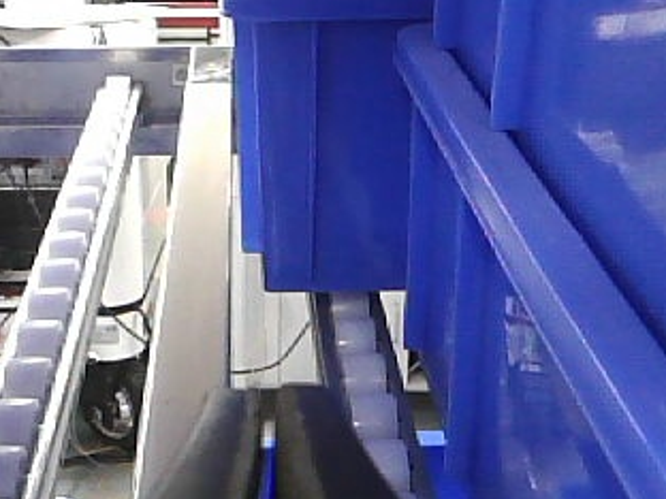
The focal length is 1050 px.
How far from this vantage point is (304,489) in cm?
9.7

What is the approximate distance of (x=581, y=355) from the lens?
0.816 feet

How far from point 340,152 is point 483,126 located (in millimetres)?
177

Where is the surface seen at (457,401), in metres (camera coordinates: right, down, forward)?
(0.049, 0.061, 0.427)

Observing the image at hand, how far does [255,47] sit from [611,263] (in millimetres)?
274

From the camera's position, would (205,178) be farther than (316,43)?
Yes

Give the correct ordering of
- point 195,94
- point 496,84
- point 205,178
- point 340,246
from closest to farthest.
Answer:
point 496,84 < point 340,246 < point 205,178 < point 195,94

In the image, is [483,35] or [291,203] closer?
[483,35]

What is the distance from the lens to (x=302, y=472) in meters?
0.100

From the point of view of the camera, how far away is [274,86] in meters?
0.527

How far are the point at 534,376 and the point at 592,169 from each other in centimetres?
8.0

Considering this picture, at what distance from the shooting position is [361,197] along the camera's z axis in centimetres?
55.9

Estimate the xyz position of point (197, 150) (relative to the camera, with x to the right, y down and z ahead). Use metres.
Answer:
(-0.098, -0.072, 0.754)

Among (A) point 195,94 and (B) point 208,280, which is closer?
(B) point 208,280

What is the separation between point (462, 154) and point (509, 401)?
0.090 m

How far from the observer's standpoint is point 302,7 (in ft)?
1.630

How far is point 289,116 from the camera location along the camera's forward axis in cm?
53.5

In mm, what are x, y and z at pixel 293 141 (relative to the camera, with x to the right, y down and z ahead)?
(-21, -56, 544)

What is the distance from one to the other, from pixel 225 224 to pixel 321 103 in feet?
0.459

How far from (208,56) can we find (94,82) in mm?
114

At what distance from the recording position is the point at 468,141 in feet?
1.190

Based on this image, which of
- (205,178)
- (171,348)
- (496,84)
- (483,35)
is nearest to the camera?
(496,84)

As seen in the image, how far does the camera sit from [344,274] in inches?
22.96
